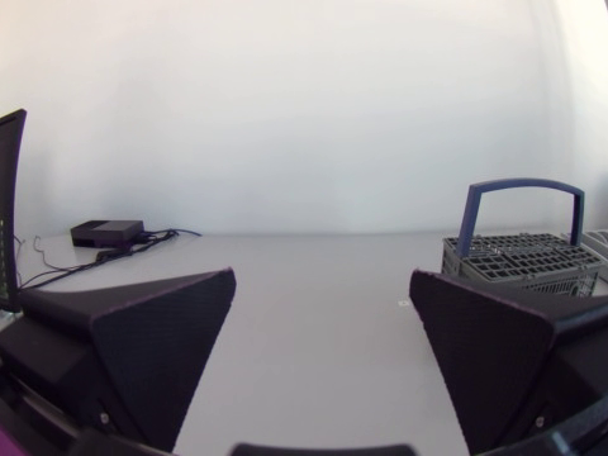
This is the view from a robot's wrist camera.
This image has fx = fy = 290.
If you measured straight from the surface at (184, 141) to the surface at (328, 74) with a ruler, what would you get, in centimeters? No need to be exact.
Approximately 46 centimeters
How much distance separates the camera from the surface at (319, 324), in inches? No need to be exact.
Approximately 16 inches
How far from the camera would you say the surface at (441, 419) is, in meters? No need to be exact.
Approximately 0.21 meters
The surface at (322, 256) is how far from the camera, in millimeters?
Approximately 658 millimeters
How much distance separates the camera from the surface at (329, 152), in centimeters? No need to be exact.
Approximately 77 centimeters
